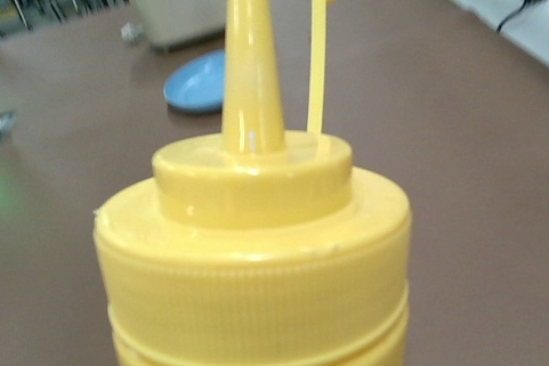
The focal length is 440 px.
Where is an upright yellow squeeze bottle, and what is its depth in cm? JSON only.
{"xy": [260, 312], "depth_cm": 6.5}
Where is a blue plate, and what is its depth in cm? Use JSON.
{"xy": [196, 83], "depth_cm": 82.3}
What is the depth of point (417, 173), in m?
0.540
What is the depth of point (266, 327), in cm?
6.6
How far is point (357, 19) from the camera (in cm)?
90.2
